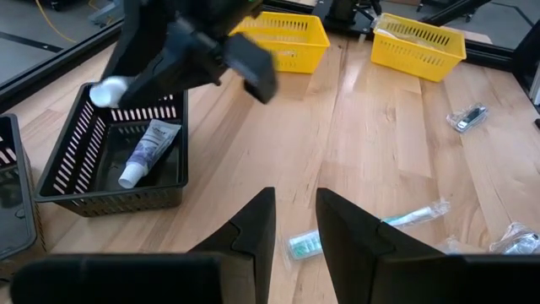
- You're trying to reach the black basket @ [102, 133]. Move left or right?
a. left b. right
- a
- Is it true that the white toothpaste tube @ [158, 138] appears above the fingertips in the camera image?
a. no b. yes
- b
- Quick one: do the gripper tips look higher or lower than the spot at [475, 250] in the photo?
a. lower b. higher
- b
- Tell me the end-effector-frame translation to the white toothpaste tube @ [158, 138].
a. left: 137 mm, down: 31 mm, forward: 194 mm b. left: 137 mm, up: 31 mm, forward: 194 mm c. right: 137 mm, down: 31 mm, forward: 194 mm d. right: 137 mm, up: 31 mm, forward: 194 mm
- a
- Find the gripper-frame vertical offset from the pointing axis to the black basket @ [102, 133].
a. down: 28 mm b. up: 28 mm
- a
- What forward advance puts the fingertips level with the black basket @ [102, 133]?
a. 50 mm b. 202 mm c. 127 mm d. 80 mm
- b
